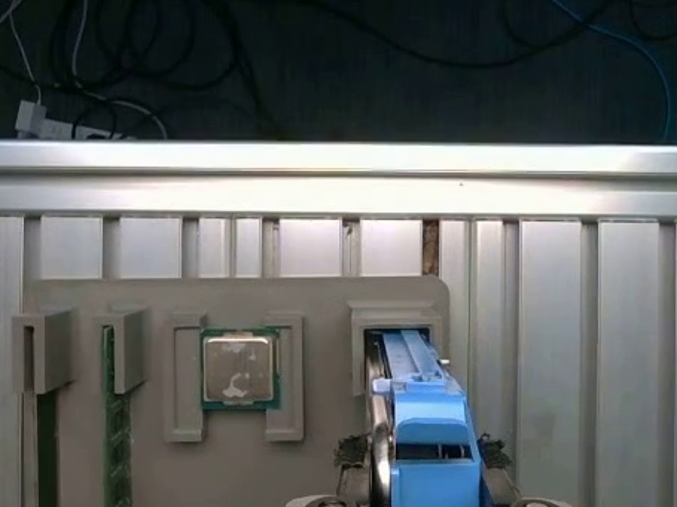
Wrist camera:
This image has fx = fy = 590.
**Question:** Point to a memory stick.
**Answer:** (113, 463)

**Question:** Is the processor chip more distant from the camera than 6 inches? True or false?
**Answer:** True

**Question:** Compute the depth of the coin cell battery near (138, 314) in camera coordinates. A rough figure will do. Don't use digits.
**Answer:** No coin cell battery visible

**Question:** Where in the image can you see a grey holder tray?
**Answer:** (319, 301)

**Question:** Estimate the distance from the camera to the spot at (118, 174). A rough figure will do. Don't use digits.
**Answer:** Twelve inches

